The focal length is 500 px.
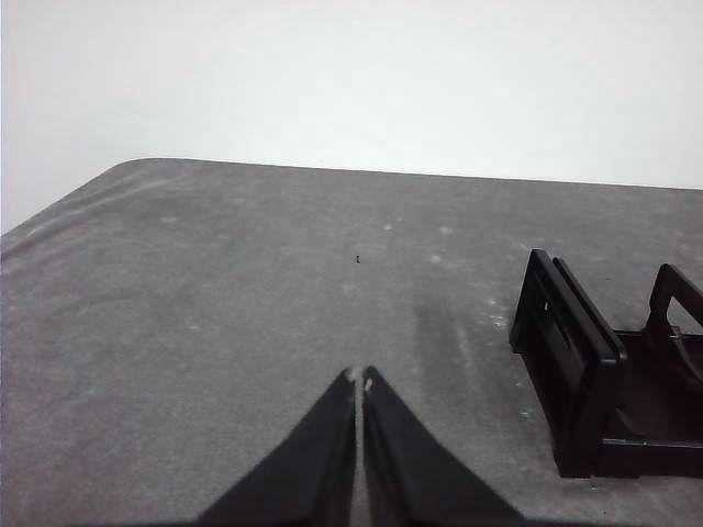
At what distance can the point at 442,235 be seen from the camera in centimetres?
53.6

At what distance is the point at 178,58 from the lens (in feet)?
2.185

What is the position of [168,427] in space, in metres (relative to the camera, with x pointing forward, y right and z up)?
(0.286, -0.109, -0.093)

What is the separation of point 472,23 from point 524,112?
0.133 meters

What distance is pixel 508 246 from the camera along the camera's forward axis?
517 mm

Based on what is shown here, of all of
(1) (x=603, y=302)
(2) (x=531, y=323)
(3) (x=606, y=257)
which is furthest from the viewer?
(3) (x=606, y=257)

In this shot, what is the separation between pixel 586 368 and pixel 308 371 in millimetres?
170

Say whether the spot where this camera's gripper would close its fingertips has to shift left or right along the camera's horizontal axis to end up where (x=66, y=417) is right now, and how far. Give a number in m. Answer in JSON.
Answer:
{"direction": "left", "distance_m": 0.170}

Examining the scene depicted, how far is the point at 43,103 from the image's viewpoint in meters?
0.702

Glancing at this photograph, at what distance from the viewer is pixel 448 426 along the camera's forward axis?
0.969ft

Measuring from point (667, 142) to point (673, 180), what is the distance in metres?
0.058

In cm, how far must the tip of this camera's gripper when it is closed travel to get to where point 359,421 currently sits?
7.7

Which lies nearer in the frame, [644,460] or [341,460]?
[341,460]

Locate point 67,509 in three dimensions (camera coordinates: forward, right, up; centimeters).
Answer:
(23.8, -13.9, -11.7)

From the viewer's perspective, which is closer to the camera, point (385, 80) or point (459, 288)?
point (459, 288)

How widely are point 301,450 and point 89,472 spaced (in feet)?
0.751

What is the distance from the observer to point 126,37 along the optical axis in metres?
0.658

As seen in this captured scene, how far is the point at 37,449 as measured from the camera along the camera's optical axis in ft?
0.878

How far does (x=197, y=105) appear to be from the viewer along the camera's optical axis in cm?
69.3

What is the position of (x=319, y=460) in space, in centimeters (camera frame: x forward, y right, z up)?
(8.1, -0.7, -3.2)

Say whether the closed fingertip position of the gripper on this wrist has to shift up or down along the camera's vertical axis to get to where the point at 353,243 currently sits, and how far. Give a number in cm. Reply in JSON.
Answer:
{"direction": "up", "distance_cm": 5.1}

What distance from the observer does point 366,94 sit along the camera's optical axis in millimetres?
672

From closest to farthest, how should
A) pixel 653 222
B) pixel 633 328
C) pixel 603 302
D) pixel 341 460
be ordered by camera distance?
1. pixel 341 460
2. pixel 633 328
3. pixel 603 302
4. pixel 653 222

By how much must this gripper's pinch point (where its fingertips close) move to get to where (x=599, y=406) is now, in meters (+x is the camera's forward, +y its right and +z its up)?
(0.121, 0.115, -0.040)

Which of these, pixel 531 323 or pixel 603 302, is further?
pixel 603 302

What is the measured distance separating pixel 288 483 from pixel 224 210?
1.732ft

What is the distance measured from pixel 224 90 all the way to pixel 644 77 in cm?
55.0
